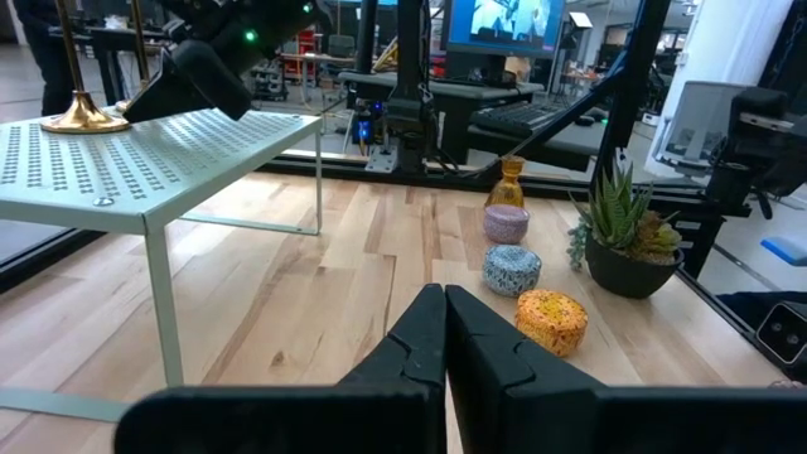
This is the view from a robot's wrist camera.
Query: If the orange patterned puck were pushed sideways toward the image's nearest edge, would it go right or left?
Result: Right
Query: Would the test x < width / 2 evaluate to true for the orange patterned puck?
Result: No
